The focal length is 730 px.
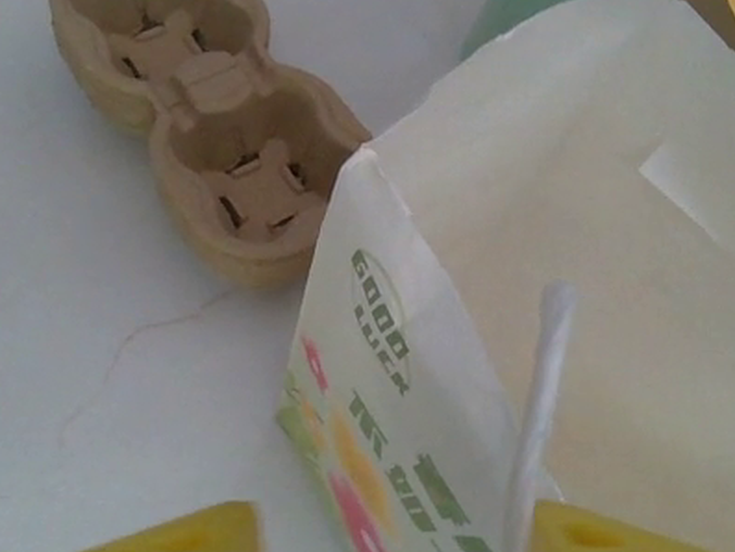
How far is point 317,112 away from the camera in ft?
1.278

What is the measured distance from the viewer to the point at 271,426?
393 mm

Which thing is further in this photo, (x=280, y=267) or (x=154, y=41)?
(x=154, y=41)

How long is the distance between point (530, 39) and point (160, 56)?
0.294m

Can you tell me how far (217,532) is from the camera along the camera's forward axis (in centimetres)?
8.2

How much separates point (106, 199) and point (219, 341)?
110mm

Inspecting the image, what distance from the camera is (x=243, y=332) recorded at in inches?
16.19

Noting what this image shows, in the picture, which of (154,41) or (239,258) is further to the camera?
(154,41)

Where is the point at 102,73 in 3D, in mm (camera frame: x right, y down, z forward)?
(-136, -104, 371)

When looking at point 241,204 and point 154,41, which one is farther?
point 154,41

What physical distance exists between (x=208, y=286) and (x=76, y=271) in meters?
0.073

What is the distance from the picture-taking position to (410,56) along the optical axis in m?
0.518

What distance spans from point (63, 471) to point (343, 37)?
1.092 feet

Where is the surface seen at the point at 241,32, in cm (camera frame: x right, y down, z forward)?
(-7.2, -13.9, 41.3)

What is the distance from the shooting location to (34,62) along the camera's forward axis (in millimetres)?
456

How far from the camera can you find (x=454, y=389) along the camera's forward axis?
6.02 inches

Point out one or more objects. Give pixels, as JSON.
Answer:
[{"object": "bag", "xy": [669, 289]}]

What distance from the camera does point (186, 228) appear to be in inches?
14.11
